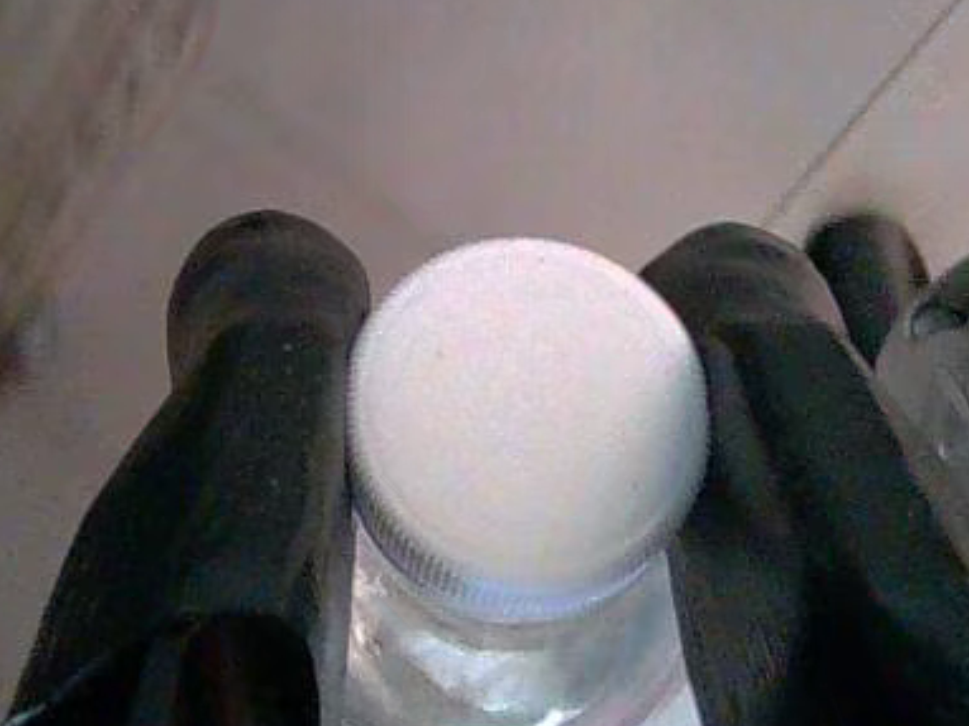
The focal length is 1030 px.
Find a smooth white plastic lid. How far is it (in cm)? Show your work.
Location: (527, 383)
Endpoints: (528, 241), (528, 618)
Span in pixels = 618 - 241 = 377 px
True span ≈ 2.9 cm
Depth = focal length · true span / span in pixels = 1030 · 2.9 / 377 = 7.9 cm
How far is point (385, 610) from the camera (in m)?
0.09
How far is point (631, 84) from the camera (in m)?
0.61
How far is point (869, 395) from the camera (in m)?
0.07
